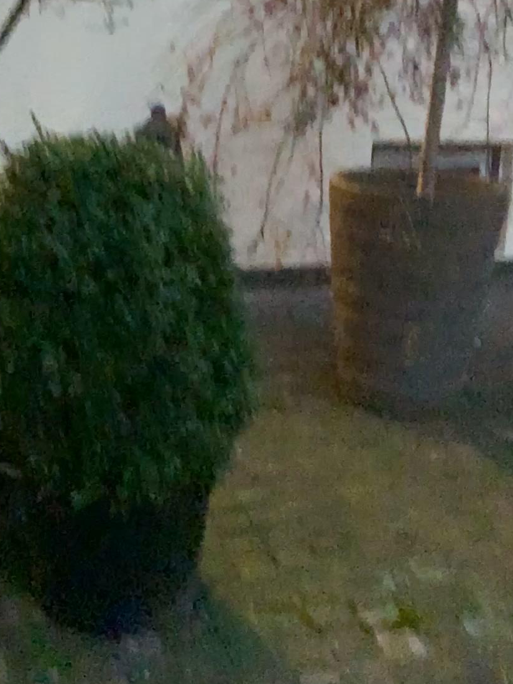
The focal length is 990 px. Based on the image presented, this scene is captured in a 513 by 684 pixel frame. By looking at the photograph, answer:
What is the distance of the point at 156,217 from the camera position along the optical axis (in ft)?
6.02

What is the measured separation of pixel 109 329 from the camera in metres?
1.82

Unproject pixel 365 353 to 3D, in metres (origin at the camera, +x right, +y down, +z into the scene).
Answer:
(0.35, 0.04, 3.22)

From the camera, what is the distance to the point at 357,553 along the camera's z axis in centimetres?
245

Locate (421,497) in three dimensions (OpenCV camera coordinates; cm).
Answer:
(43, 41, 267)

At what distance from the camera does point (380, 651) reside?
2.20m

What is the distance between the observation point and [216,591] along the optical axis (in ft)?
7.26

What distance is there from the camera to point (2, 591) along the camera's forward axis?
2159mm

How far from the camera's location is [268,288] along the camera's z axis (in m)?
4.22

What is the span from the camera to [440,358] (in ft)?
10.5

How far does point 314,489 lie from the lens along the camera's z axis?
267cm

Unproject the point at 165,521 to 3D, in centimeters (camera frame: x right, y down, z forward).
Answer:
(-19, 37, 211)
